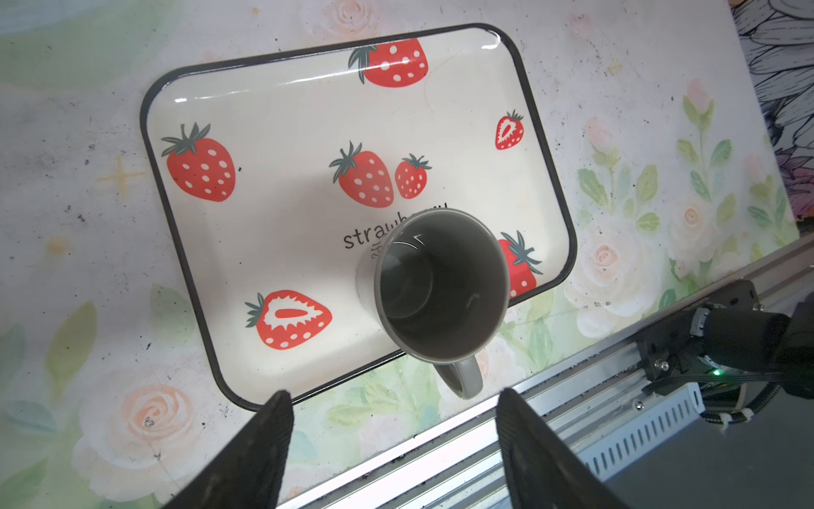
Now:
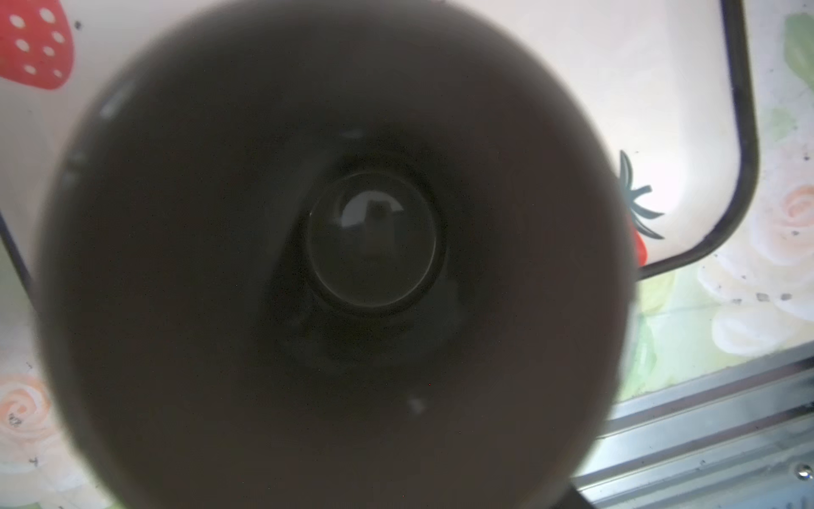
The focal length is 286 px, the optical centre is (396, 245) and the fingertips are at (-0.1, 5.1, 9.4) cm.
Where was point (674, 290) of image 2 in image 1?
[554, 303]
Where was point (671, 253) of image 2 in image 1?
[546, 281]
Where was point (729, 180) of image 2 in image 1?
[566, 244]
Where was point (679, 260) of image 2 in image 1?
[551, 284]
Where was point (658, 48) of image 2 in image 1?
[526, 183]
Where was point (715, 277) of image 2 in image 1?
[572, 294]
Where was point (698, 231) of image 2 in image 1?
[557, 269]
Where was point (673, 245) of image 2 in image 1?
[547, 277]
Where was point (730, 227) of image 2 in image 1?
[570, 266]
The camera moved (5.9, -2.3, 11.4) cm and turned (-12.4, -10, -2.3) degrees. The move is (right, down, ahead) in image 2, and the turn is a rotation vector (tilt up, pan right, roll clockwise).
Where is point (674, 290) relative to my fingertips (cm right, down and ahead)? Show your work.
Match in image 1: (554, 303)
Lens distortion: small
Without the rotation = (554, 303) rotated by (12.4, 10, 2.3) degrees = (620, 251)
Disparity in x = 620 - 674 = -54 px
Pixels from centre = 620 - 396 = 224 px
Depth = (focal length · move right - pixels from centre · move ahead) / disparity = (286 · 5.9 - 224 · 11.4) / (-54) = (1687.4 - 2553.6) / (-54) = -866.2 / (-54) = 16.0 cm
Right of the camera = (x - centre x) · depth / focal length = (674 - 396) · 16.0 / 286 = 15.6 cm
Down from the camera = (y - centre y) · depth / focal length = (290 - 245) · 16.0 / 286 = 2.5 cm
Offset = (right, down, depth) - fingertips = (15.6, 2.5, 16.0) - (-0.1, 5.1, 9.4) = (15.7, -2.6, 6.6) cm
Would the fingertips close on that exact spot? no
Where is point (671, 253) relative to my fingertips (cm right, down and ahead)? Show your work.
Match in image 1: (546, 281)
Lens distortion: small
Without the rotation = (546, 281) rotated by (12.4, 10, 2.3) degrees = (615, 227)
Disparity in x = 615 - 671 = -56 px
Pixels from centre = 615 - 396 = 219 px
Depth = (focal length · move right - pixels from centre · move ahead) / disparity = (286 · 5.9 - 219 · 11.4) / (-56) = (1687.4 - 2496.6) / (-56) = -809.2 / (-56) = 14.5 cm
Right of the camera = (x - centre x) · depth / focal length = (671 - 396) · 14.5 / 286 = 13.9 cm
Down from the camera = (y - centre y) · depth / focal length = (253 - 245) · 14.5 / 286 = 0.4 cm
Offset = (right, down, depth) - fingertips = (13.9, 0.4, 14.5) - (-0.1, 5.1, 9.4) = (14.0, -4.7, 5.1) cm
Would the fingertips close on that exact spot? no
